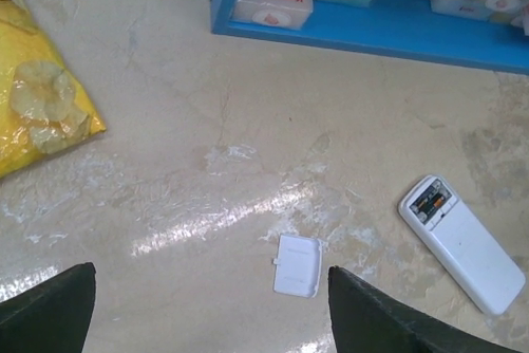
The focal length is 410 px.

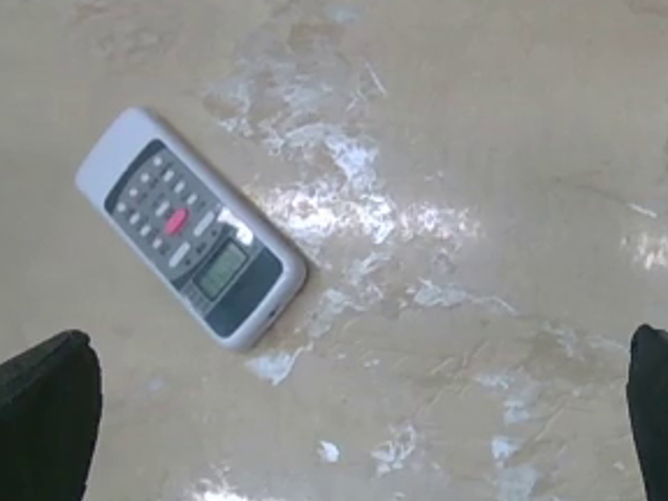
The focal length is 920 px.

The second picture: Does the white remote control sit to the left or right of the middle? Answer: left
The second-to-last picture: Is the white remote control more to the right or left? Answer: right
